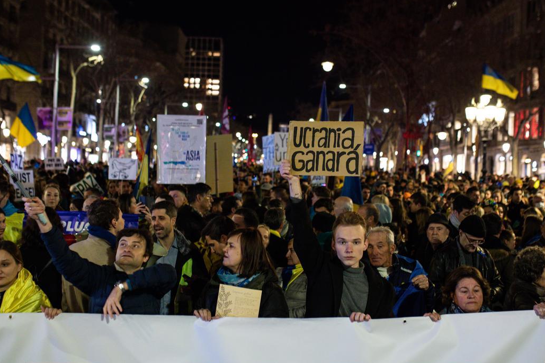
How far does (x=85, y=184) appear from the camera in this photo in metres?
12.7

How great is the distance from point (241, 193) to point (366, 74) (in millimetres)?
30936

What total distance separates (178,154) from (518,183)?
10366 millimetres

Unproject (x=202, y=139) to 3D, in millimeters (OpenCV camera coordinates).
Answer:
(-1032, -621, 12014)

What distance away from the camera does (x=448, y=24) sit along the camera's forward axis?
44.6 metres

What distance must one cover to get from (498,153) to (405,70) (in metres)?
37.5

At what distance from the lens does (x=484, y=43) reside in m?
48.0

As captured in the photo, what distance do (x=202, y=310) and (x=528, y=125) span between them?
2247 inches

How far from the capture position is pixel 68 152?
65556 millimetres

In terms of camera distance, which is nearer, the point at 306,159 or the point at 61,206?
the point at 306,159

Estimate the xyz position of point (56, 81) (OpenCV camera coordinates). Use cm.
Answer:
(-968, -447, 3658)

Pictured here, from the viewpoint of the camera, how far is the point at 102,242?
19.6 ft

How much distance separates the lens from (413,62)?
1374 inches

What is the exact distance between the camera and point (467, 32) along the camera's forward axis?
141 feet

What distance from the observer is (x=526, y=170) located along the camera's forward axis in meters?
57.5

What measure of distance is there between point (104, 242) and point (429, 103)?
1637 inches

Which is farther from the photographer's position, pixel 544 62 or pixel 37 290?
pixel 544 62

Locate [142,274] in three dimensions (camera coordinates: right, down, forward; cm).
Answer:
(-77, 55, 482)

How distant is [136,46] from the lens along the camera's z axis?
61.3m

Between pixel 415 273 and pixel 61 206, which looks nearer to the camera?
pixel 415 273

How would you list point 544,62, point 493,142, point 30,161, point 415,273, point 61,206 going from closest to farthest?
1. point 415,273
2. point 61,206
3. point 30,161
4. point 544,62
5. point 493,142

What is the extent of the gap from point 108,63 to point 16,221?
4432 cm

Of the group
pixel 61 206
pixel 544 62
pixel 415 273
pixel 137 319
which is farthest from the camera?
pixel 544 62
